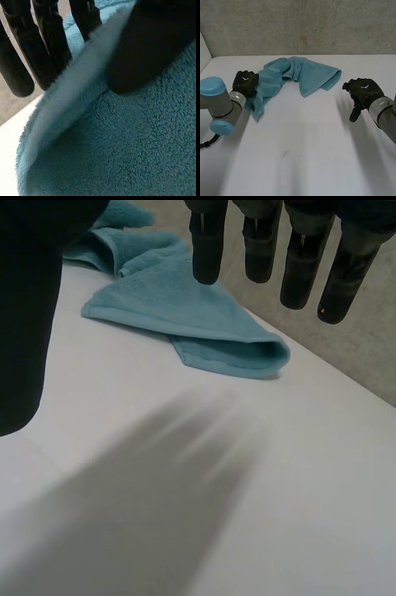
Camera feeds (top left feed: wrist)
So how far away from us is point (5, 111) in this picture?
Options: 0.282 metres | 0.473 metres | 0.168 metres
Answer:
0.473 metres
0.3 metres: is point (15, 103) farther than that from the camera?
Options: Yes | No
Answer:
Yes
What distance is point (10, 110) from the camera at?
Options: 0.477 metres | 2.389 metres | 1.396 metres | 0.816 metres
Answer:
0.477 metres
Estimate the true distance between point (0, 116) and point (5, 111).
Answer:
0.018 metres
